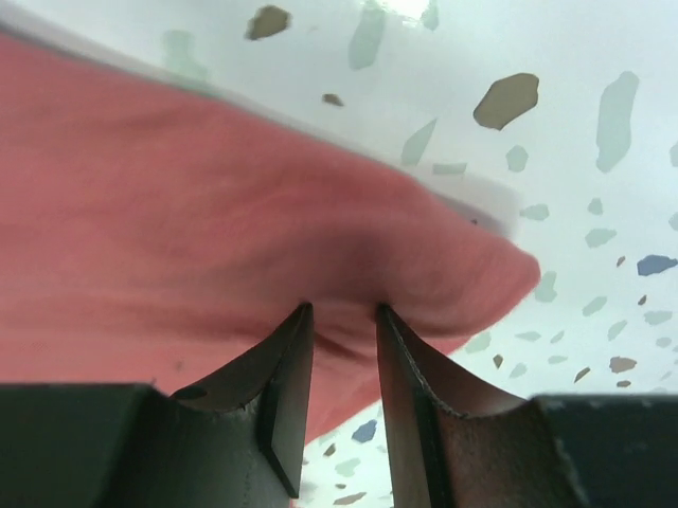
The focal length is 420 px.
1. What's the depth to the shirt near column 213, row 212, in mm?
I'd say 120 mm.
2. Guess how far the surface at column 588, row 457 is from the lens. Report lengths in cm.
Its depth is about 3.0 cm.
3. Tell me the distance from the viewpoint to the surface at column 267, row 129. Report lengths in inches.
Around 4.2 in.
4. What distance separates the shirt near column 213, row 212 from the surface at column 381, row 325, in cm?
I'd say 6.2 cm.
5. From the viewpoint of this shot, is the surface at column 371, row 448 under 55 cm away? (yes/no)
yes
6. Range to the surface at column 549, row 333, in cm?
The depth is 18.9 cm.
